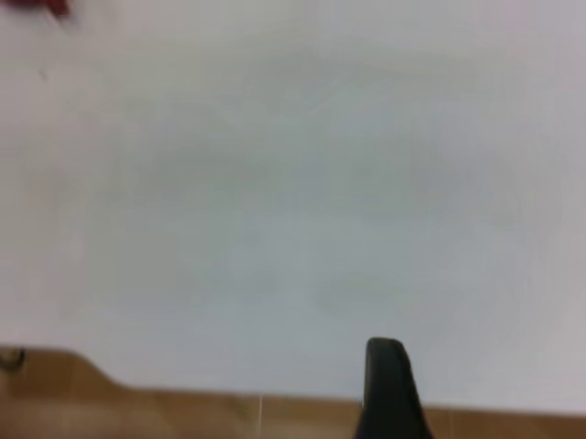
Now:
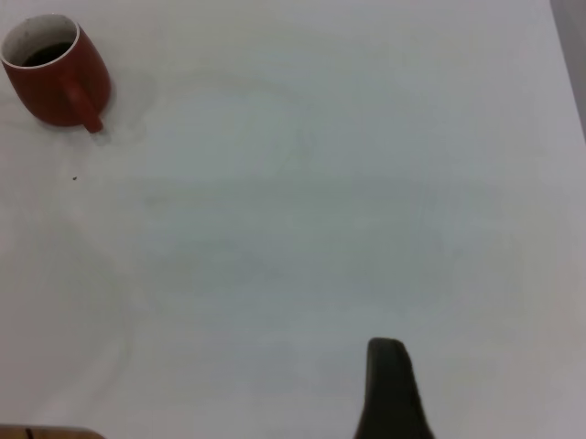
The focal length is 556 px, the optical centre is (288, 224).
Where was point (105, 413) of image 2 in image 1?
[93, 334]
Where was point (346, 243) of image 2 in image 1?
[344, 165]
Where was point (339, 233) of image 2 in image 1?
[337, 154]
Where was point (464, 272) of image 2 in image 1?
[467, 199]
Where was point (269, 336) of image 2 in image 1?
[261, 261]
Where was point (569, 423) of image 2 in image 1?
[560, 356]
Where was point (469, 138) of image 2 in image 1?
[483, 51]
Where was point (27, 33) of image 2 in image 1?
out of view
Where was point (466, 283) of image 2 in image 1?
[468, 211]
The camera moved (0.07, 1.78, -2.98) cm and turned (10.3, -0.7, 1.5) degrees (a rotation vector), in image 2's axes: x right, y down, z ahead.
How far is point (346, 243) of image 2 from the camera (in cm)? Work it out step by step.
Match in image 1: (344, 165)
Lens distortion: small
Without the rotation = (344, 165) rotated by (-10.3, 0.7, -1.5) degrees = (350, 264)
Disparity in y = 264 - 243 = 21 px
Pixels from centre = 264 - 224 = 40 px
Depth = (focal length * move down - pixels from centre * move ahead) / disparity = (556 * 1.78 - 40 * (-2.98)) / 21 = (989.68 - (-119.2)) / 21 = 1108.88 / 21 = 52.8 cm
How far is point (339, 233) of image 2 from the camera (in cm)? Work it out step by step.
Match in image 1: (337, 154)
Lens distortion: small
Without the rotation = (337, 154) rotated by (-10.3, 0.7, -1.5) degrees = (343, 253)
Disparity in y = 253 - 233 = 20 px
Pixels from centre = 253 - 224 = 29 px
Depth = (focal length * move down - pixels from centre * move ahead) / disparity = (556 * 1.78 - 29 * (-2.98)) / 20 = (989.68 - (-86.42)) / 20 = 1076.1 / 20 = 53.8 cm
